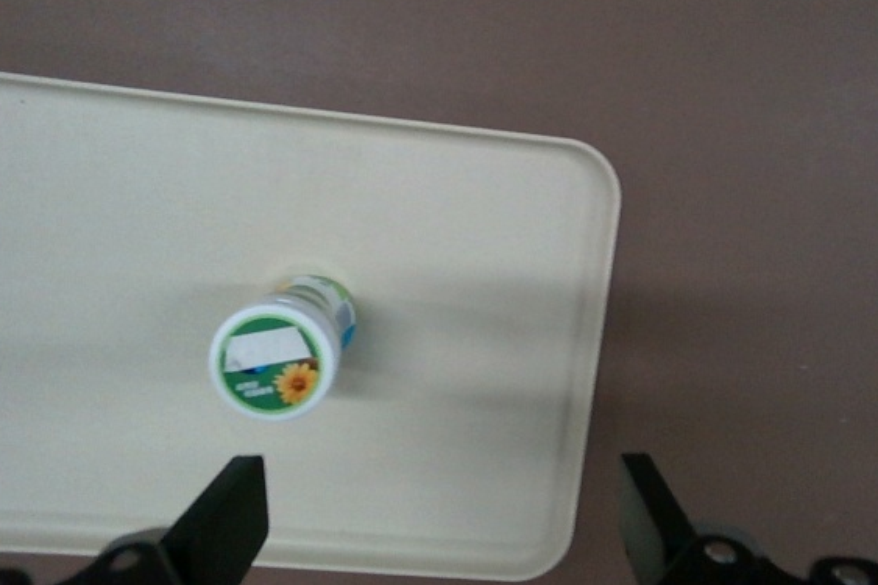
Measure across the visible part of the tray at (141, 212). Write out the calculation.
Actual size ≈ 27.1 cm
Edge pixels: (272, 564), (299, 110)
Size in pixels = √((299 - 272)² + (564 - 110)²) = 455 px
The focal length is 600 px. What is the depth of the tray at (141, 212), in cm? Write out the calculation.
Distance = focal length × actual size / size in pixels = 600 × 27.1 / 455 = 35.7 cm
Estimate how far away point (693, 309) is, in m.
0.36
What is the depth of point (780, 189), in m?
0.36
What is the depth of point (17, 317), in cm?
33.6
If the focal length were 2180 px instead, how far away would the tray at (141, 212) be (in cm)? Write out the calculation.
Distance = focal length × actual size / size in pixels = 2180 × 27.1 / 455 = 129.8 cm
